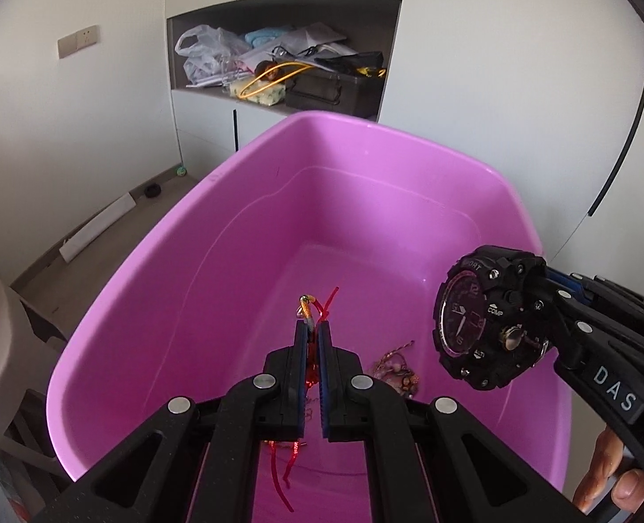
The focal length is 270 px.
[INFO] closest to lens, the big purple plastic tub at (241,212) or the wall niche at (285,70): The big purple plastic tub
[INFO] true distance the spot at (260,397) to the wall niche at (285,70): 80.9 centimeters
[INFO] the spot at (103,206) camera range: 96.0 centimeters
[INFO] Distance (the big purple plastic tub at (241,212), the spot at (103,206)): 125.1 centimeters
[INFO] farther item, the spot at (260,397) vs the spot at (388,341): The spot at (388,341)
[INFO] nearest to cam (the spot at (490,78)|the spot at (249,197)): The spot at (249,197)
